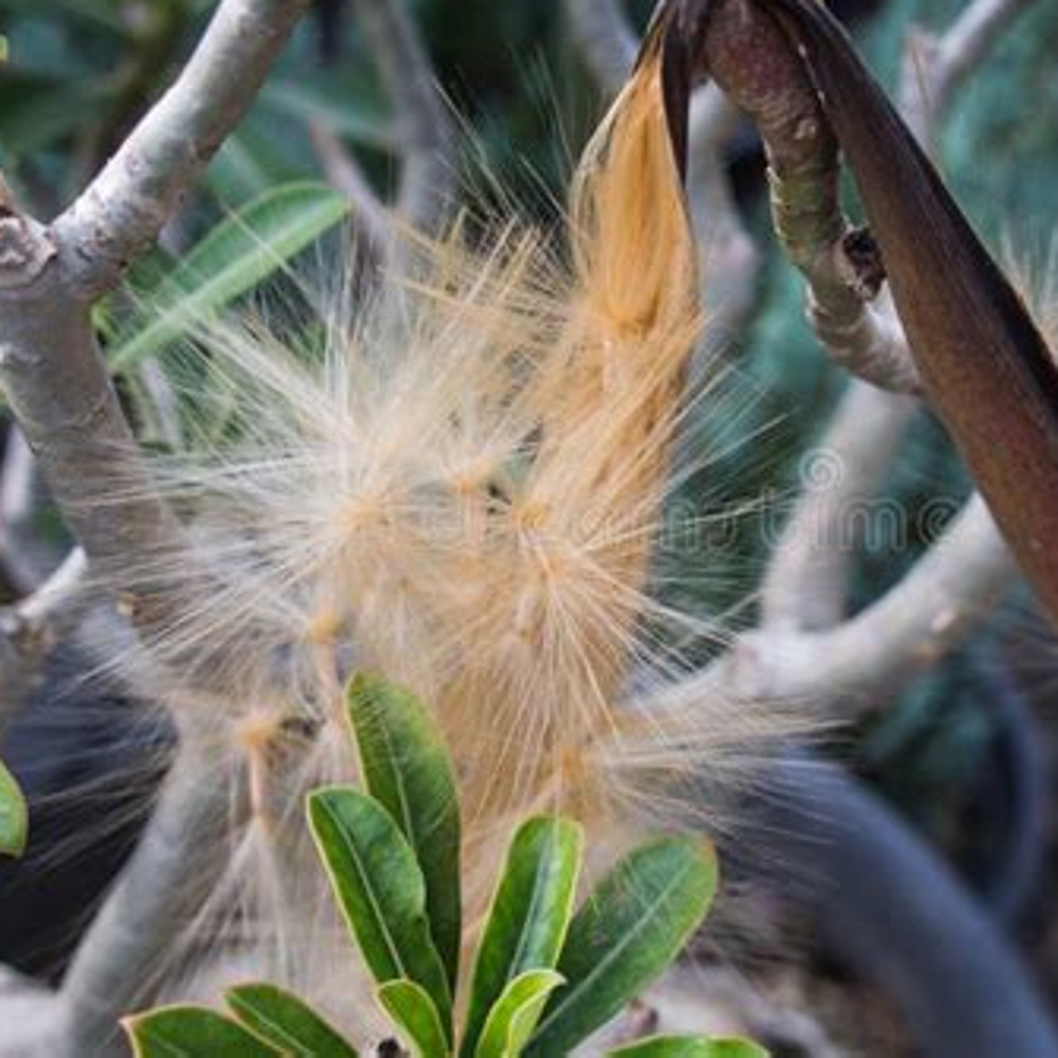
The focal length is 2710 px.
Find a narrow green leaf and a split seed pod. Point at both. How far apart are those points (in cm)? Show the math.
Narrow green leaf: at (415, 797), depth ≈ 50.1 cm
Split seed pod: at (983, 380), depth ≈ 47.4 cm
Difference in the image plane ≈ 12.7 cm
Depth difference = 50.1 - 47.4 = 2.7 cm
Distance = sqrt(difference in the image plane^2 + depth difference^2) = sqrt(12.7^2 + 2.7^2) = 13.0 cm
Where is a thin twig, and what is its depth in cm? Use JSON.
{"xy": [810, 194], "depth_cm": 46.0}
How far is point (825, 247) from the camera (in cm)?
47.0
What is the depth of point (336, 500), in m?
0.53
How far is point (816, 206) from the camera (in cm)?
46.1
